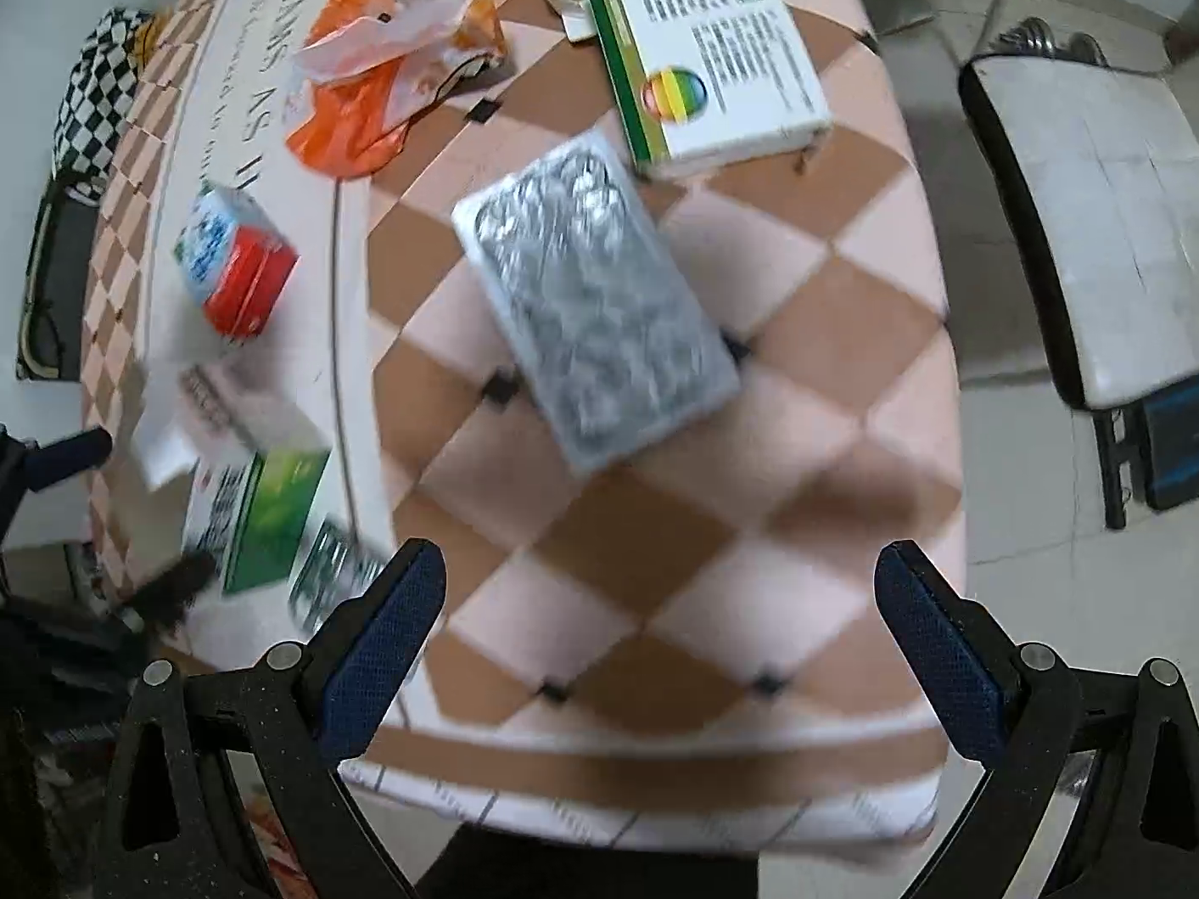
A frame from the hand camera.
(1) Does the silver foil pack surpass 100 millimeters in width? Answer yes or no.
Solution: No.
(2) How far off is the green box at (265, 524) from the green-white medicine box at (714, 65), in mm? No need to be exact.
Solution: 255 millimeters.
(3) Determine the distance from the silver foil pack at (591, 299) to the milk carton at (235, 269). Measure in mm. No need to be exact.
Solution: 183 millimeters.
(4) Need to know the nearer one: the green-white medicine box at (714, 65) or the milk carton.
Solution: The green-white medicine box.
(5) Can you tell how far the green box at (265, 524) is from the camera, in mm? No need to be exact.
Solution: 177 millimeters.
